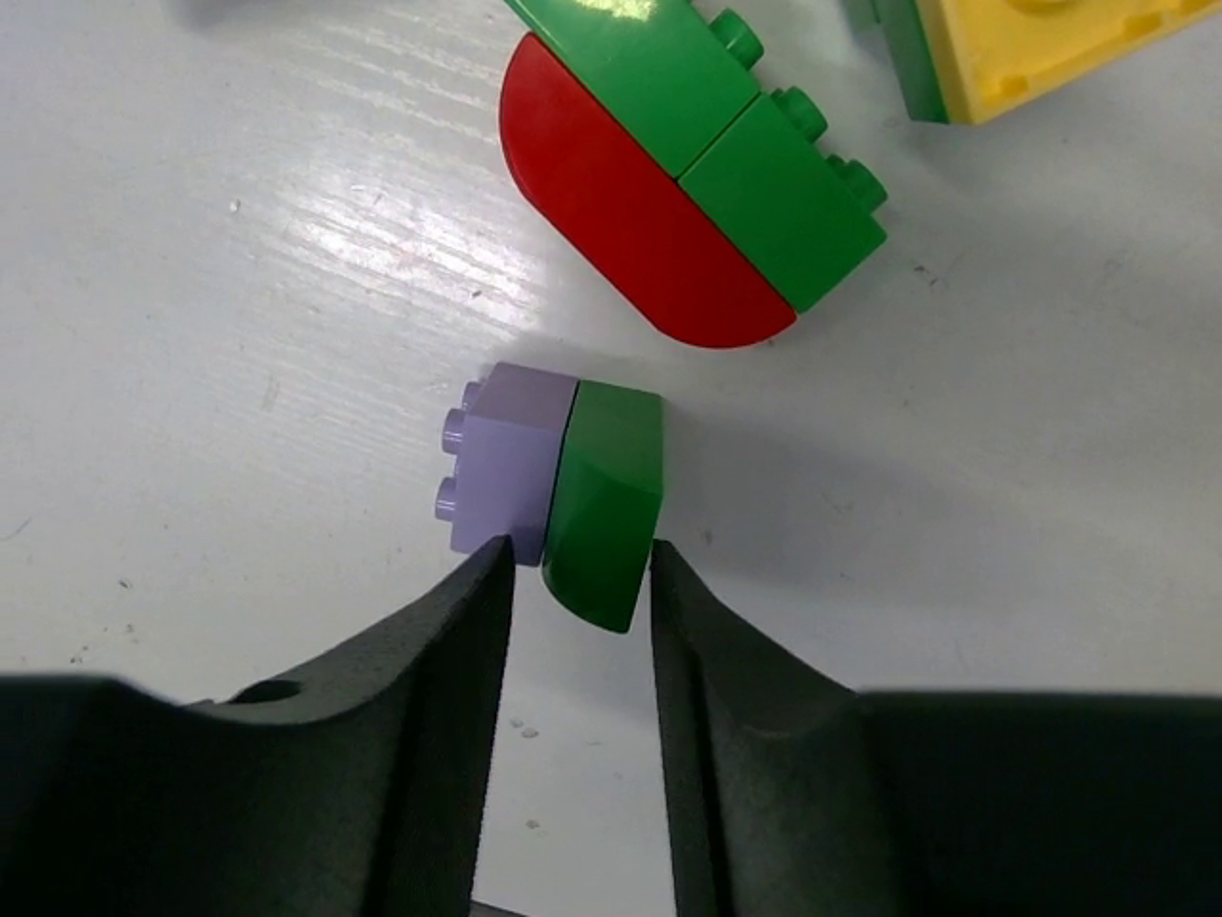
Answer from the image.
Suppose we store range-from-camera for the yellow brick at <1003, 52> and the purple brick at <506, 428>. Which gets the maximum of the two ranges, the yellow brick at <1003, 52> or the purple brick at <506, 428>? -> the purple brick
Someone behind the camera is looking at the yellow brick at <1003, 52>. Which way should they turn their head to see the green brick at <608, 478>, right or left? -> left
After rotating the photo 90 degrees clockwise, is the yellow brick at <1003, 52> lower or higher than the green brick at <608, 478>? -> lower
With a gradient filter shading the upper part of the frame, which of the yellow brick at <1003, 52> or the purple brick at <506, 428> receives heavier shading? -> the yellow brick
After exchanging the positions of the yellow brick at <1003, 52> and the purple brick at <506, 428>, would the camera see the purple brick at <506, 428> as the nearer of the two? -> yes
Which has less clearance from the photo's top edge, the yellow brick at <1003, 52> or the purple brick at <506, 428>? -> the yellow brick
